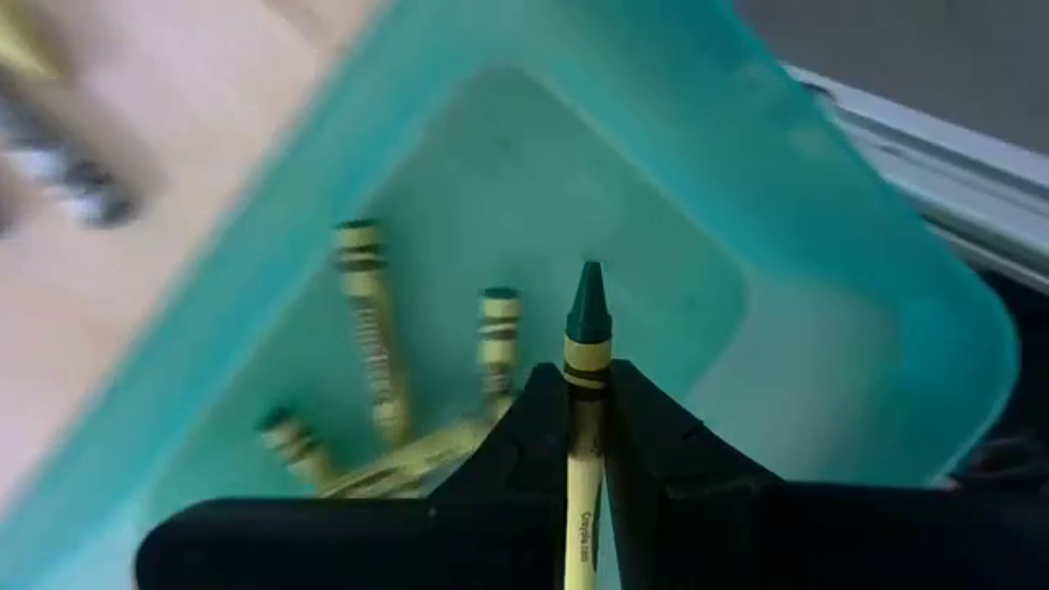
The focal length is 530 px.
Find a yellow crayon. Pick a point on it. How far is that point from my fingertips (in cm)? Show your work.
Where the fingertips would meet: pixel (577, 392), depth ≈ 11.0 cm
Yellow crayon: pixel (363, 259), depth ≈ 13.5 cm
Forward = object depth - fingertip depth = 13.5 - 11.0 = 2.5 cm
Right of the fingertips ≈ -5.2 cm
Down from the fingertips ≈ -2.9 cm
Total distance = √(forward² + right² + down²) = √(2.5² + (-5.2)² + (-2.9)²) = 6.5 cm
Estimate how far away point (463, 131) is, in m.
0.136
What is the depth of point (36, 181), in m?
0.123
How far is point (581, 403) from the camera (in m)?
0.089
